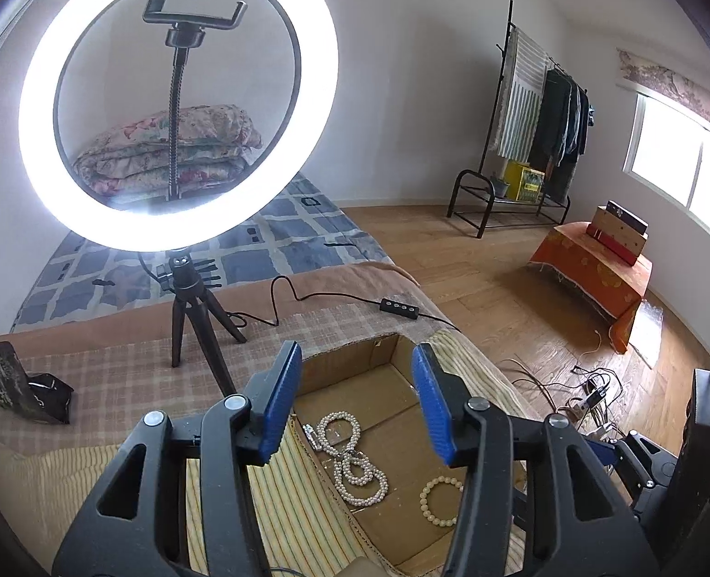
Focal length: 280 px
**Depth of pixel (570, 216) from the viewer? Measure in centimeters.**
Close to 223.5 cm.

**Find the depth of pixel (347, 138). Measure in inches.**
58.2 in from the camera.

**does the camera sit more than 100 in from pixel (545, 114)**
no

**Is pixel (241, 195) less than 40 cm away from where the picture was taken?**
yes

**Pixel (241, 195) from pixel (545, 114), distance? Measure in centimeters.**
They're about 222.5 cm apart.

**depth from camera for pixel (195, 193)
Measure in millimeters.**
Close to 196 mm.

